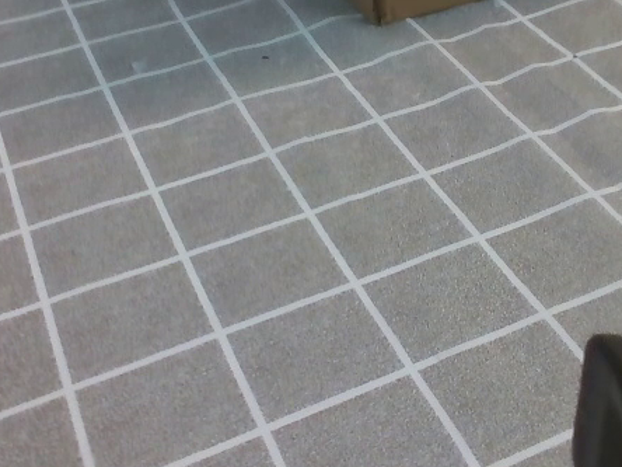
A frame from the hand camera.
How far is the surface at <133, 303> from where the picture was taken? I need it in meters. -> approximately 0.283 m
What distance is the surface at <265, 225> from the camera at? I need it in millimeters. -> approximately 306 mm
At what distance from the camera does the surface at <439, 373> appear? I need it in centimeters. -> approximately 25.6 cm
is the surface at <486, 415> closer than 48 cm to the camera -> yes
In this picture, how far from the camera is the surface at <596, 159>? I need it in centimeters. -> approximately 32.2 cm
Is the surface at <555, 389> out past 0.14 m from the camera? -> yes
